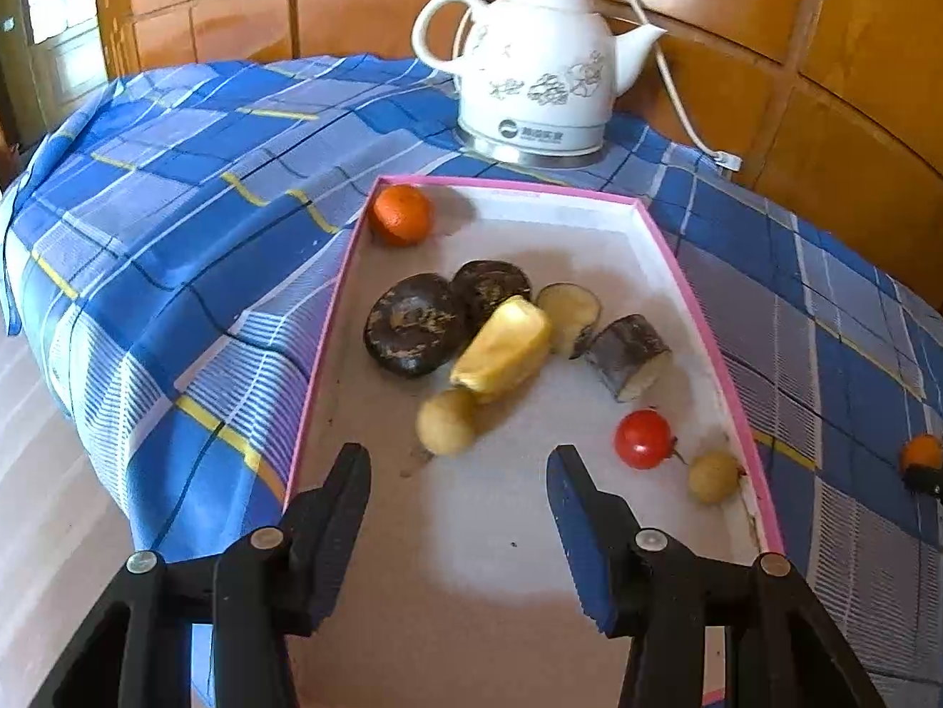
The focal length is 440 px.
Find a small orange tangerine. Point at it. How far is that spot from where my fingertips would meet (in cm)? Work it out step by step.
Where the fingertips would meet: pixel (456, 452), depth: about 13.1 cm
Small orange tangerine: pixel (400, 214), depth: about 25.2 cm
Forward = object depth - fingertip depth = 25.2 - 13.1 = 12.1 cm
Right of the fingertips: about -3.3 cm
Down from the fingertips: about -10.8 cm
Straight-line distance = sqrt(forward^2 + right^2 + down^2) = sqrt(12.1^2 + (-3.3)^2 + (-10.8)^2) = 16.6 cm
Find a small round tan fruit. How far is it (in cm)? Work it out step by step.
Position in the image: (446, 421)
Edges: (442, 455), (449, 389)
Apparent size = sqrt((449 - 442)^2 + (455 - 389)^2) = 66 px
Physical size: about 2.7 cm
Depth = focal length * physical size / apparent size = 440 * 2.7 / 66 = 18.0 cm
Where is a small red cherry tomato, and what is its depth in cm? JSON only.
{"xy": [644, 439], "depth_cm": 16.7}
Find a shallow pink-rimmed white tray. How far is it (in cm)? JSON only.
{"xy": [531, 579], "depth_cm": 14.7}
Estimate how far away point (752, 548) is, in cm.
13.9
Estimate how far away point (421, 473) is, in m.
0.17
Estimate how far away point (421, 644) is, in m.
0.13
